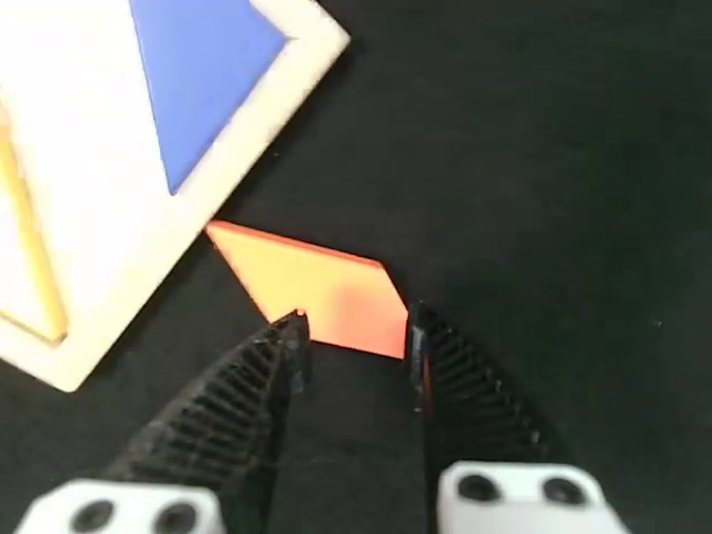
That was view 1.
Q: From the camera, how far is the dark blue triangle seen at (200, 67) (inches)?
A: 4.9 inches
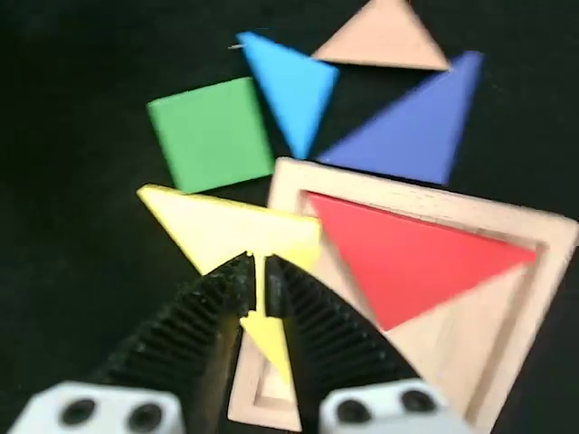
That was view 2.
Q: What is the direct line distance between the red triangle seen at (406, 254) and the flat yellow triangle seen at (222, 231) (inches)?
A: 2.9 inches
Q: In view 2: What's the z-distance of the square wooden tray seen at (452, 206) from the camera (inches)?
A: 6.3 inches
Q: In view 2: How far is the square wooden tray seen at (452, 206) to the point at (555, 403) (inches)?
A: 5.0 inches
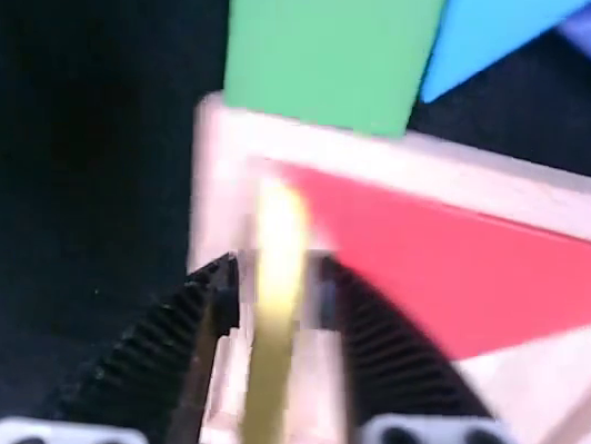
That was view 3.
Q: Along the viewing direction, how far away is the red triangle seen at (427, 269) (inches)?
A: 5.2 inches
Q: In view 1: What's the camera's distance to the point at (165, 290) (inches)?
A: 5.6 inches
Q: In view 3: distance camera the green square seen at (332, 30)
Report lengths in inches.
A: 3.8 inches
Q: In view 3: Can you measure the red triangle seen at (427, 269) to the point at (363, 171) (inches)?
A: 1.3 inches
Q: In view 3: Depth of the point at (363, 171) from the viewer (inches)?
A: 4.6 inches
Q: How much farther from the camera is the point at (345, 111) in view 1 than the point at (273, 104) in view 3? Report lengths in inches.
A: 1.0 inches
